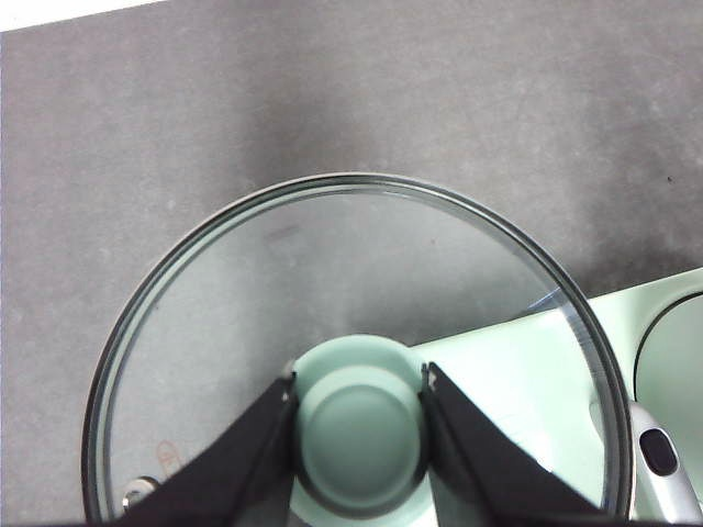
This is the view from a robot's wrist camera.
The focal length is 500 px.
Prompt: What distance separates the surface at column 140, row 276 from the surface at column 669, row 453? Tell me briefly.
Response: About 37.7 centimetres, straight-line.

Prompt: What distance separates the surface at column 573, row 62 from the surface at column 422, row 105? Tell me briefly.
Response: About 15.5 centimetres, straight-line.

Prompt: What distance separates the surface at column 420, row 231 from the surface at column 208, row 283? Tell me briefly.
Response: About 17.5 centimetres, straight-line.

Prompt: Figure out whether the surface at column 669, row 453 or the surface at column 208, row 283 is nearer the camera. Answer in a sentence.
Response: The surface at column 669, row 453 is nearer the lens.

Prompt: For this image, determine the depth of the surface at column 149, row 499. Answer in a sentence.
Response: The depth is 7.1 centimetres.

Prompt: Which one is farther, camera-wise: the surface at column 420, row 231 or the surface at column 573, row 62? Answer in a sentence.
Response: That's the surface at column 573, row 62.

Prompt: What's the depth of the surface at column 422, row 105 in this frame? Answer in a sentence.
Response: The camera is 45.6 centimetres from the surface at column 422, row 105.

